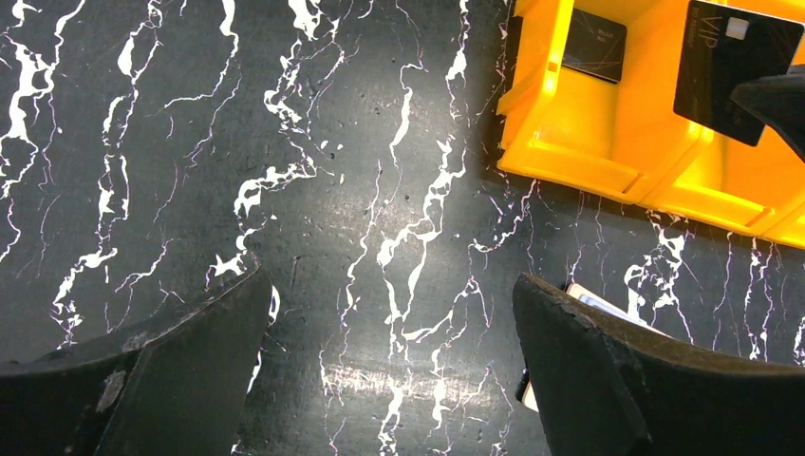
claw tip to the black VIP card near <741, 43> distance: 218 mm
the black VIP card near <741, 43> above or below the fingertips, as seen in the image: above
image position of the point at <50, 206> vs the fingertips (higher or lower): higher
